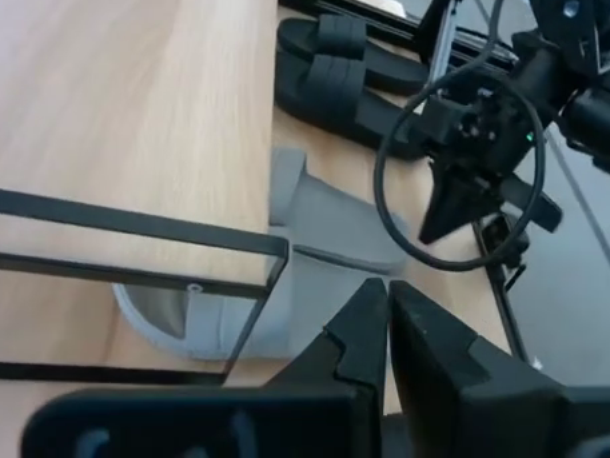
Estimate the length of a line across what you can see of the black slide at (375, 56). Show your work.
Real size ≈ 21.9 cm
Edge pixels: (286, 19), (426, 78)
Apparent size = √((426 - 286)² + (78 - 19)²) = 152 px
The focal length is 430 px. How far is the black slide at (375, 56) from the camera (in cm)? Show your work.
Depth = focal length · real size / apparent size = 430 · 21.9 / 152 = 62.0 cm
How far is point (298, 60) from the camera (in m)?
0.537
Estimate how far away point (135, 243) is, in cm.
20.6
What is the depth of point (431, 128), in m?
0.370
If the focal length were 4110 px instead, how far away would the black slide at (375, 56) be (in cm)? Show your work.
Depth = focal length · real size / apparent size = 4110 · 21.9 / 152 = 592.2 cm
